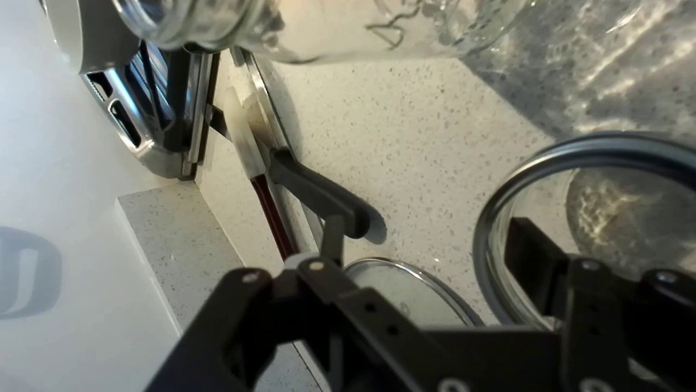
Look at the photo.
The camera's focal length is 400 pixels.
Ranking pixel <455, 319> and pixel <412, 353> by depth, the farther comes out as pixel <455, 319>.
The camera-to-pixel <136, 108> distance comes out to 0.54 metres.
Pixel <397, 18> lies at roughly 0.13 metres from the camera.
